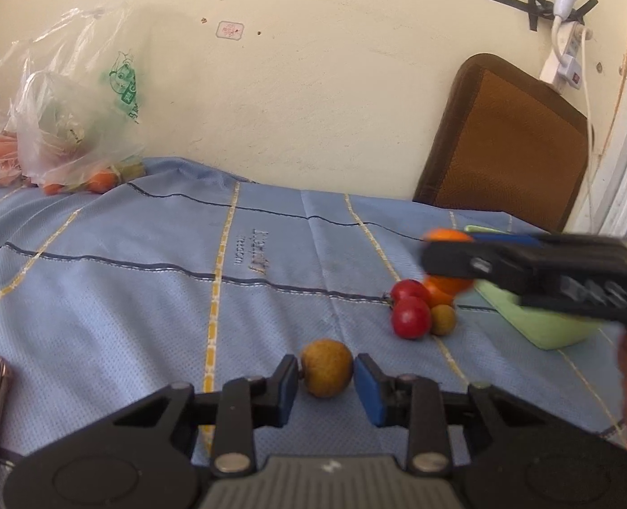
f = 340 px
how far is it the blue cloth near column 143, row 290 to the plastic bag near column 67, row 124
~26.3 cm
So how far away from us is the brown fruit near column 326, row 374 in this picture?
~14.2 cm
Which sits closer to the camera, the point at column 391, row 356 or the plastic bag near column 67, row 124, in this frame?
The point at column 391, row 356
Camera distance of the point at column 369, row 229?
~40.8 cm
